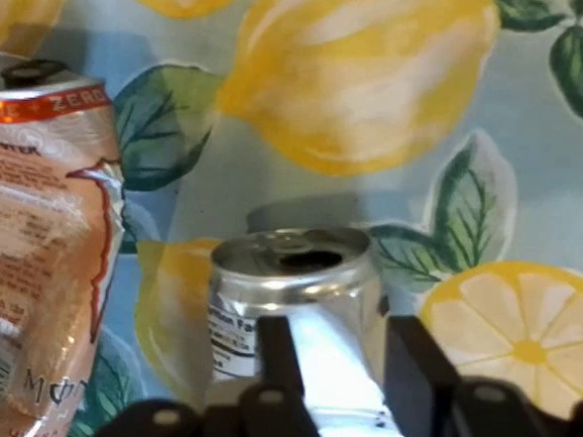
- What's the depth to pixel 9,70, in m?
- Pixel 9,70 appears at a camera distance of 0.232m.
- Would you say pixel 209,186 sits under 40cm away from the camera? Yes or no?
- Yes
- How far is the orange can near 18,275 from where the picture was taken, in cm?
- The z-distance from the camera to the orange can near 18,275 is 25.8cm.
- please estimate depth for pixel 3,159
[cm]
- The estimated depth of pixel 3,159 from the camera is 23.6cm.
